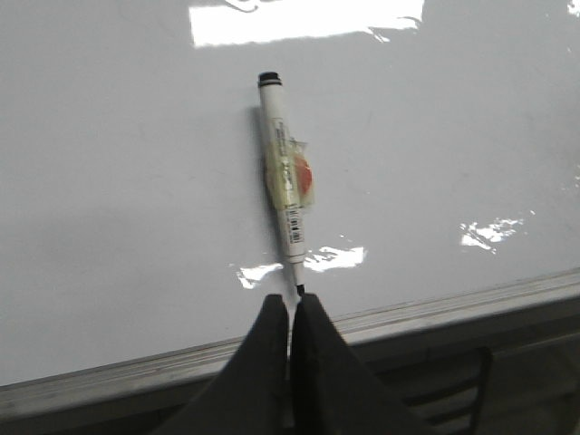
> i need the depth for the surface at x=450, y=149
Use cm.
32.5 cm
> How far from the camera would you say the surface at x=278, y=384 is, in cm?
7.4 cm
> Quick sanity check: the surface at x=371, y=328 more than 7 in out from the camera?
Yes
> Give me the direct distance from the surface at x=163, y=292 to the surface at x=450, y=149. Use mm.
220 mm
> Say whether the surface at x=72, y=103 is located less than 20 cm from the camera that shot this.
No
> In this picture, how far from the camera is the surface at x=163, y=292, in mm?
272 mm
